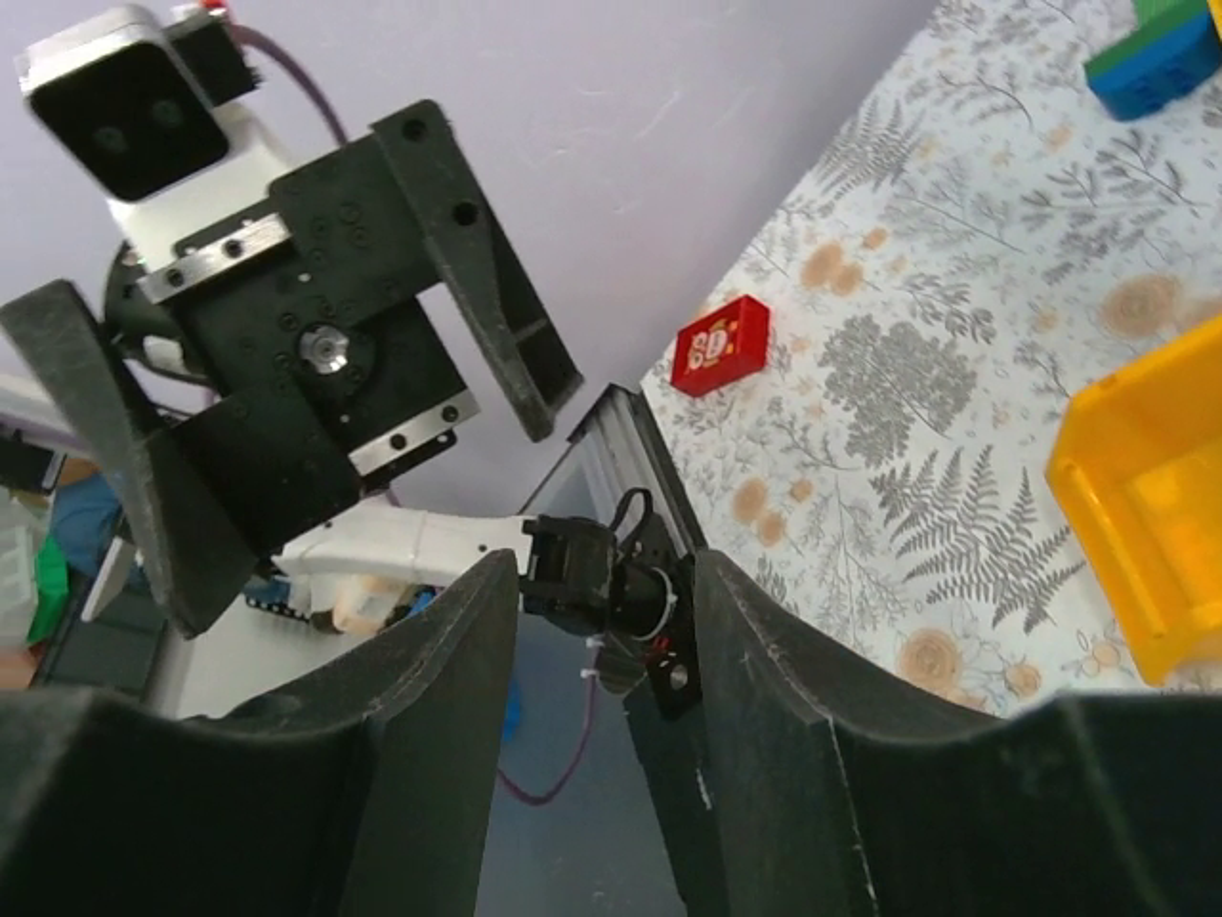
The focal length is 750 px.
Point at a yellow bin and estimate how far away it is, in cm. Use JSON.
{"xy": [1135, 469], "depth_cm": 38.3}
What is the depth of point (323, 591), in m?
1.124
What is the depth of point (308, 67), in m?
0.621
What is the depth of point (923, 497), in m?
0.494
